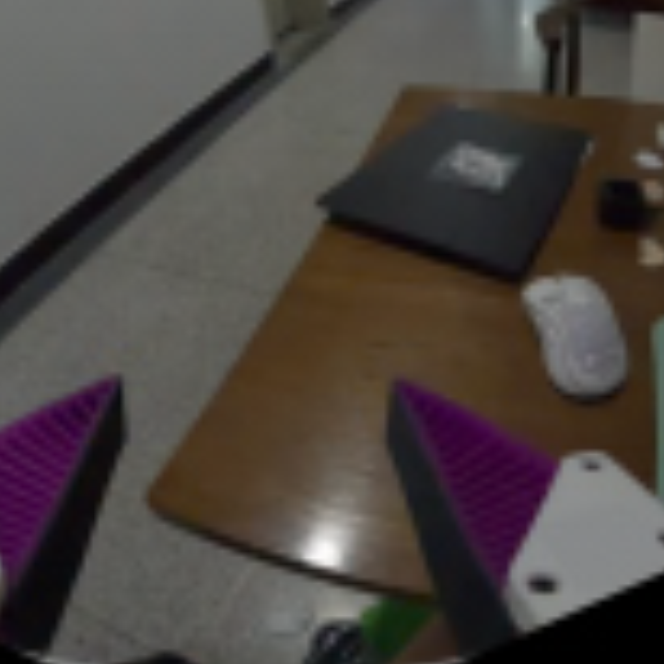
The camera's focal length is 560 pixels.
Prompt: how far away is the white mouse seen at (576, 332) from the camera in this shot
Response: As far as I can tell, the white mouse seen at (576, 332) is 403 mm from the camera.

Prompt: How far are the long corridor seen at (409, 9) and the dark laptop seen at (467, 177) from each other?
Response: The straight-line distance between the long corridor seen at (409, 9) and the dark laptop seen at (467, 177) is 3965 mm.

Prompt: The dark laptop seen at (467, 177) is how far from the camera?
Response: Measured from the camera, the dark laptop seen at (467, 177) is 597 mm away.

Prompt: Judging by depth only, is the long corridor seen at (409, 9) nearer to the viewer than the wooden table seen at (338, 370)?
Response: no

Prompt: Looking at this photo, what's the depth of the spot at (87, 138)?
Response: The spot at (87, 138) appears at a camera distance of 1882 mm.

